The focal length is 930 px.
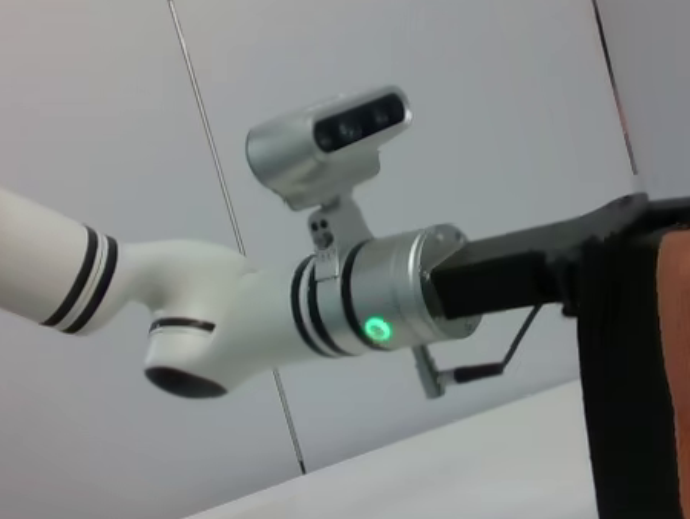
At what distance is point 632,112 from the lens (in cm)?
97.2

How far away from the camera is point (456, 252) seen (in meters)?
0.490

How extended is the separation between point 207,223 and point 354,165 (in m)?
0.413

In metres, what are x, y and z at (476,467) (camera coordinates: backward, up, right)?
(-0.785, -0.176, 0.111)

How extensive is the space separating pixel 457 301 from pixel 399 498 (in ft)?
1.098

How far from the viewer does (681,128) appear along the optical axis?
2.969 feet

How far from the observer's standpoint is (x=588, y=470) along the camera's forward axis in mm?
702

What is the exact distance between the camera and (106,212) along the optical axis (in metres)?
0.881

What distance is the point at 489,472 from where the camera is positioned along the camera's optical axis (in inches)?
29.98

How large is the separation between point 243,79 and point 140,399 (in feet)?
1.051

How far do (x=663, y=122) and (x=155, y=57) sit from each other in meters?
0.504

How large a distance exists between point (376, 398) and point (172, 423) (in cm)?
19.9

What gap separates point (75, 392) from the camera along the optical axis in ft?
2.893

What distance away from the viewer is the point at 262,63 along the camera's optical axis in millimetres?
902

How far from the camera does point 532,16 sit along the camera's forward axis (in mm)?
954

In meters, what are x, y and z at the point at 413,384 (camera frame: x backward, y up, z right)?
(-0.942, -0.127, 0.069)

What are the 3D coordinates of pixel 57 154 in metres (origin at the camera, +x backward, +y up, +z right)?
(-0.871, 0.097, -0.263)

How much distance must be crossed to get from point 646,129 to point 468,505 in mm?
467
